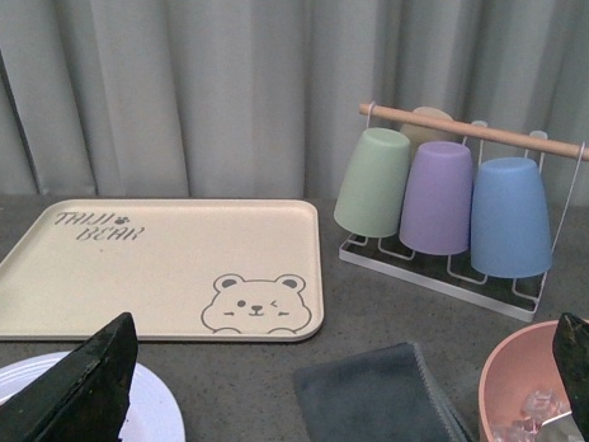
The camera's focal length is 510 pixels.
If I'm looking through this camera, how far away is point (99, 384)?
83 millimetres
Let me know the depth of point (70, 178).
762 millimetres
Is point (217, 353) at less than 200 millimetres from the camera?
No
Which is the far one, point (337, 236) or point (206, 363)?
Point (337, 236)
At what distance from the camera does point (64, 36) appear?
665 millimetres
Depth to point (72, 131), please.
720 millimetres
